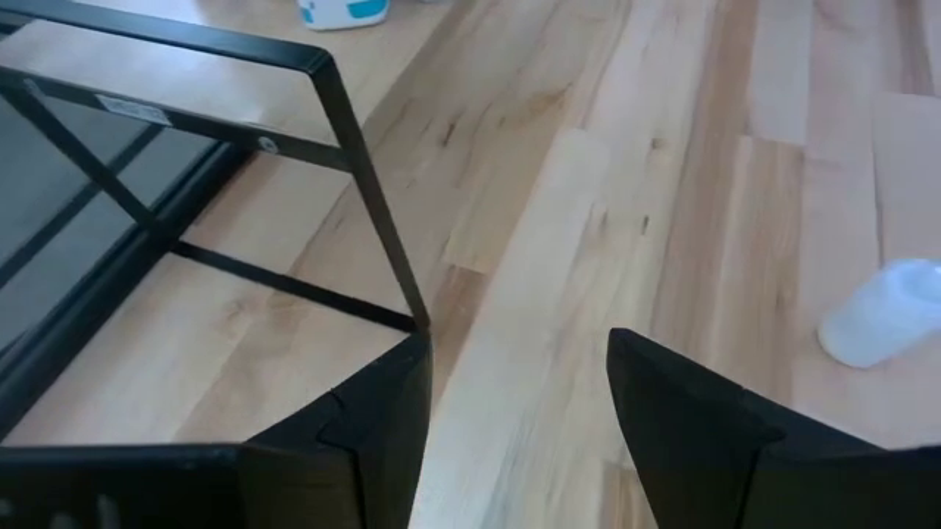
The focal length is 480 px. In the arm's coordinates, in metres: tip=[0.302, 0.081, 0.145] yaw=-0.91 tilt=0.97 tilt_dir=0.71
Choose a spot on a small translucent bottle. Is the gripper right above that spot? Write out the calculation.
Small translucent bottle: at (887, 318)
Going straight down, the gripper lands at: (516, 490)
Gap right in the picture ≈ 0.173 m
Gap up in the picture ≈ 0.061 m
Picture right, in the arm's axes = (cos(yaw), sin(yaw)) = (cos(-0.91), sin(-0.91)) = (0.614, -0.790)
Picture up, in the arm's axes = (-sin(yaw), cos(yaw)) = (0.790, 0.614)
Move = gap right × picture right + gap up × picture up = 0.173 × (0.614, -0.790) + 0.061 × (0.790, 0.614) = (0.154, -0.099) m
New position = tip + move = (0.302, 0.081) + (0.154, -0.099) = (0.456, -0.018) m
Length of the move = √(0.154² + (-0.099)²) = 0.183 m
Lined up (within 0.02 m)? 0.183 ≥ 0.02, so no
